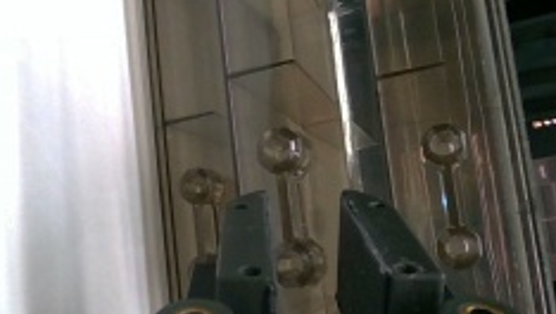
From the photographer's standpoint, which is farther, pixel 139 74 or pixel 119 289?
pixel 139 74

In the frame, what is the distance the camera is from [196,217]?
145 millimetres

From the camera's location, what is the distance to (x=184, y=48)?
0.526 ft

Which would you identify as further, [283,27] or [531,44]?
[531,44]

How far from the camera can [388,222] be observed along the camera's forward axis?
0.294 ft

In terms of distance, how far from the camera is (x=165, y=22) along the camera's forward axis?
165 millimetres

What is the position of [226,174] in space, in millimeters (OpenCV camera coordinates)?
(-14, 5, 140)

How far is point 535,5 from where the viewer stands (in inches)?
59.40

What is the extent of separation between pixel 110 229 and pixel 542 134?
1.58 metres

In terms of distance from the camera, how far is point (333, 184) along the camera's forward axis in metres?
0.12

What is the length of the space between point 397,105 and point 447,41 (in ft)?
0.09

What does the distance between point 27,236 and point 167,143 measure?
57 millimetres

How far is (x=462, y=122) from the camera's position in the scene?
132 millimetres

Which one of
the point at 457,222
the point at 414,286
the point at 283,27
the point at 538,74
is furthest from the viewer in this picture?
the point at 538,74

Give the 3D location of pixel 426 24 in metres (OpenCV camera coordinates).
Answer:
(0.039, -0.034, 0.139)

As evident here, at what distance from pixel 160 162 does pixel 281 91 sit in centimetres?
4.6

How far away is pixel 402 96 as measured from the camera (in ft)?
0.41

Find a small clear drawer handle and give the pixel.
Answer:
(288, 205)
